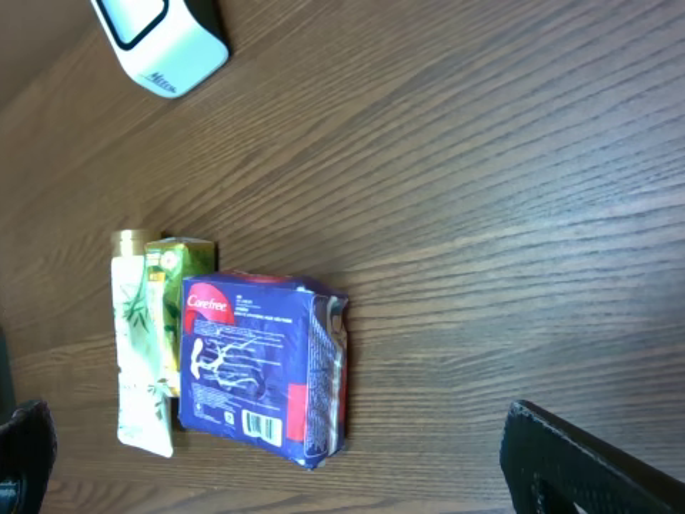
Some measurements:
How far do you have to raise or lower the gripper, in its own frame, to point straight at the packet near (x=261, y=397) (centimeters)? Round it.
Go 15 centimeters down.
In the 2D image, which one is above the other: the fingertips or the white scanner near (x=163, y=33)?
In the 2D image, the white scanner near (x=163, y=33) is above the fingertips.
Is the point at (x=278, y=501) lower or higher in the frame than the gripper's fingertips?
The point at (x=278, y=501) is lower in the frame.
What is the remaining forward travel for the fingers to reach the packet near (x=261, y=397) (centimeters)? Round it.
Approximately 17 centimeters.
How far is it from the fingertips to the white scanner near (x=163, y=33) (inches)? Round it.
About 15 inches from the white scanner near (x=163, y=33).
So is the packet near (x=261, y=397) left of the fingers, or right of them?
Hmm, left.
